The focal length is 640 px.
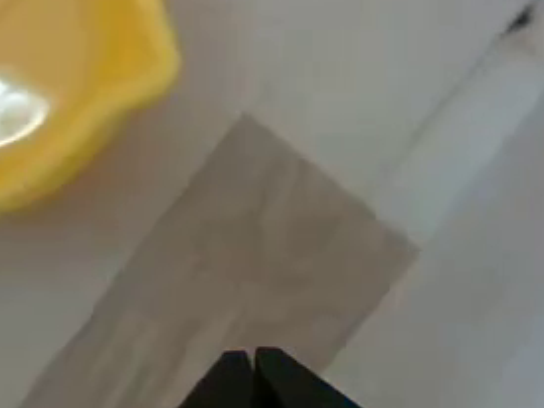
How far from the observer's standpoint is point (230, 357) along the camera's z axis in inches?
3.90

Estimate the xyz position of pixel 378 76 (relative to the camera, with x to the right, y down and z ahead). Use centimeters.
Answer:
(2.1, -2.5, 13.5)

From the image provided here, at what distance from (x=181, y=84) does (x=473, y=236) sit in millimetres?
67

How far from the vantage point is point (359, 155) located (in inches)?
5.28

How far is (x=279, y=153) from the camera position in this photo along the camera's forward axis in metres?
0.131

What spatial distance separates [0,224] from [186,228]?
1.46 inches

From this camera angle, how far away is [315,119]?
0.436 ft

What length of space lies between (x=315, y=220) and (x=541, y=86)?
0.054m

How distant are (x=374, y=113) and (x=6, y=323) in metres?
0.085

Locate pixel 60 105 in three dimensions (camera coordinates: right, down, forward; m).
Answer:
(-0.042, -0.019, 0.124)

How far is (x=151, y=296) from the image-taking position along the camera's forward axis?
12.7 centimetres

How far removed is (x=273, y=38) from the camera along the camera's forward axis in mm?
132

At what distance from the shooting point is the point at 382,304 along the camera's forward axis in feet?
0.441

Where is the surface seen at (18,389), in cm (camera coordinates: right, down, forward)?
(-5.1, 3.7, 12.2)

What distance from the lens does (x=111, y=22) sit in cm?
12.4

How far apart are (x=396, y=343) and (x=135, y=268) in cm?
5.6

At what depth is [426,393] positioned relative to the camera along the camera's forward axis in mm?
136

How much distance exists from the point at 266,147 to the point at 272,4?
1.10 inches
